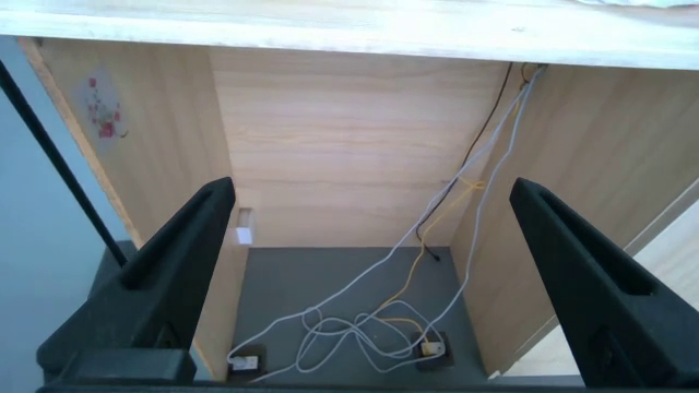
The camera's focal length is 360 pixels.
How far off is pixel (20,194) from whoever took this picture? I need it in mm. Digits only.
1151
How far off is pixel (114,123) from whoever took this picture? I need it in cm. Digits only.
45
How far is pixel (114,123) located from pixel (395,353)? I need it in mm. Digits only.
1015
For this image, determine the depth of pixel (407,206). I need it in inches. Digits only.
50
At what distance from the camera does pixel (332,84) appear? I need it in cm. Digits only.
93
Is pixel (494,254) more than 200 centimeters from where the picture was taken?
No.
